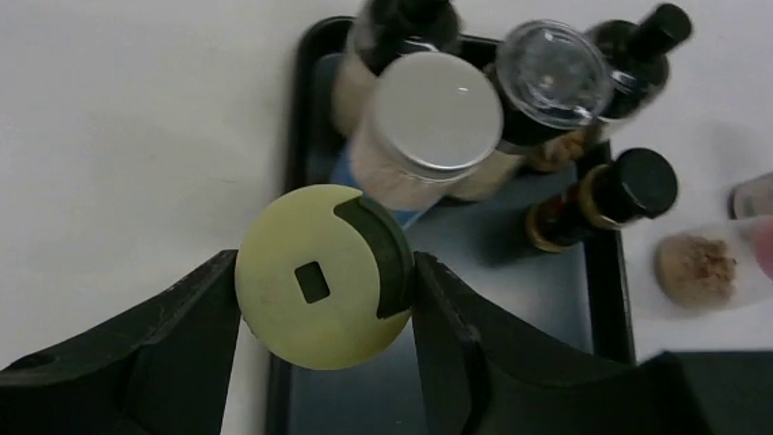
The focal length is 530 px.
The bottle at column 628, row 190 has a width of 4 centimeters.
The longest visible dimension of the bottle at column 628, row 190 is 10 centimeters.
